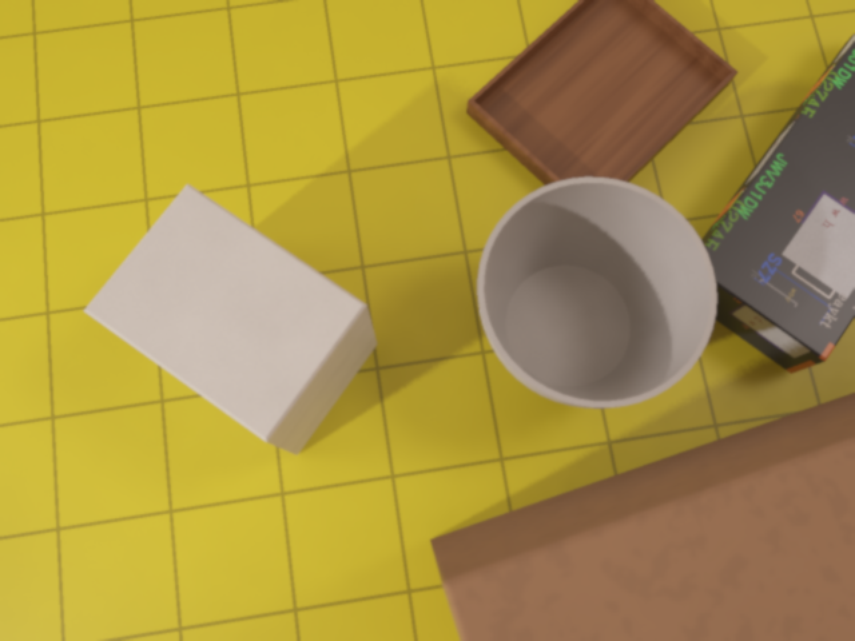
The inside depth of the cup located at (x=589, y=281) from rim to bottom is 0.048 m.
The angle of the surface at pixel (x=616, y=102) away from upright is 90°.
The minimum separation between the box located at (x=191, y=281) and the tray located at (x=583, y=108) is 0.087 m.
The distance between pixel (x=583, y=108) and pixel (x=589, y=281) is 0.069 m.
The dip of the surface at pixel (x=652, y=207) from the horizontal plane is 83°.
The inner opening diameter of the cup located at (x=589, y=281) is 0.067 m.
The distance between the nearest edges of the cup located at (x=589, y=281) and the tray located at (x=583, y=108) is 0.014 m.
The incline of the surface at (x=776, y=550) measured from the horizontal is 0°.
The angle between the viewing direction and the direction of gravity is 13°.
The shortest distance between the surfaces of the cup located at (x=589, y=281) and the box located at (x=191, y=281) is 0.033 m.
